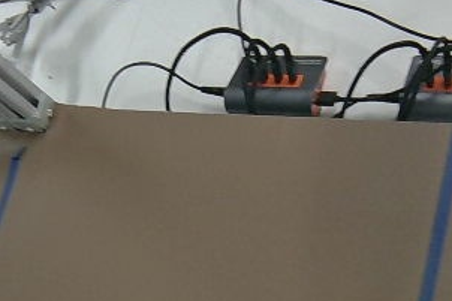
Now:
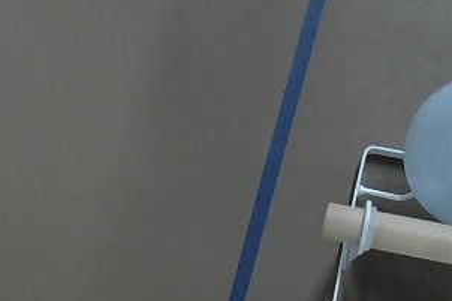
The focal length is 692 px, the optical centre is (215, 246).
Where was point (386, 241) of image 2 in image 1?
out of view
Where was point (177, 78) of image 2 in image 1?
out of view
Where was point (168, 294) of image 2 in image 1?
out of view
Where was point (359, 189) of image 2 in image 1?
out of view
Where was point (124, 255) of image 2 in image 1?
out of view
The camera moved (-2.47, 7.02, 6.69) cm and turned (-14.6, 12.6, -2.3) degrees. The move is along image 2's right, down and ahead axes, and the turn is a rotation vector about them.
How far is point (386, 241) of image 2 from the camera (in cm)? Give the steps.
In image 1: out of view, so can't triangulate
Depth by eye ≈ 24.7 cm
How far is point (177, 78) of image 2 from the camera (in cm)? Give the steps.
In image 1: out of view, so can't triangulate
Depth by eye ≈ 44.4 cm
